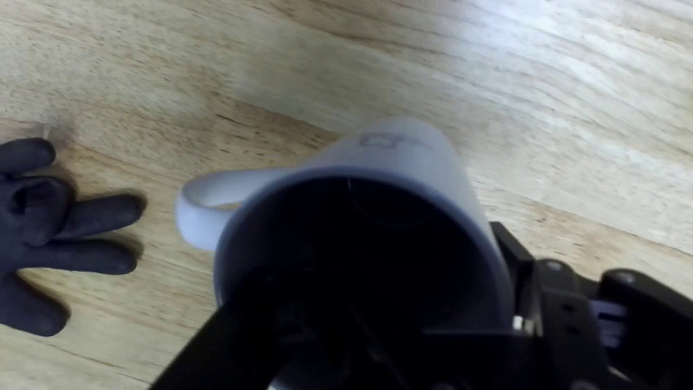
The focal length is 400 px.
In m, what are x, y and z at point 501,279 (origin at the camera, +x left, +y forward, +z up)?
(-0.042, 0.109, -0.023)

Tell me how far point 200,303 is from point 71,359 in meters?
0.105

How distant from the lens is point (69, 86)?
235 millimetres

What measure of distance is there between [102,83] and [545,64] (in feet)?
0.827

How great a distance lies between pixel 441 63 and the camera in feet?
0.720

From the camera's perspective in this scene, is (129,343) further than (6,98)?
Yes

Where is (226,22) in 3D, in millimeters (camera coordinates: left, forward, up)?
(68, 222, 98)

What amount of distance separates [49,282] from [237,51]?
19.7cm

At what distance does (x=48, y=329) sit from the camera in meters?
0.257

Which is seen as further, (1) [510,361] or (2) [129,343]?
(2) [129,343]

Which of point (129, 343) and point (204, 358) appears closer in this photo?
point (204, 358)

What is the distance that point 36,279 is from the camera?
0.263 meters

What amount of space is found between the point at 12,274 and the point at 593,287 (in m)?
0.323

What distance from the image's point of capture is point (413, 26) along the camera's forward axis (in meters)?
0.216

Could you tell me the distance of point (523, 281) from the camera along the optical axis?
5.14 inches

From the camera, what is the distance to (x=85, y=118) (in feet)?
0.782

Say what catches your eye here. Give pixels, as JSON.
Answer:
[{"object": "mug", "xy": [400, 148]}]

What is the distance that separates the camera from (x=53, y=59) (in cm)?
23.2
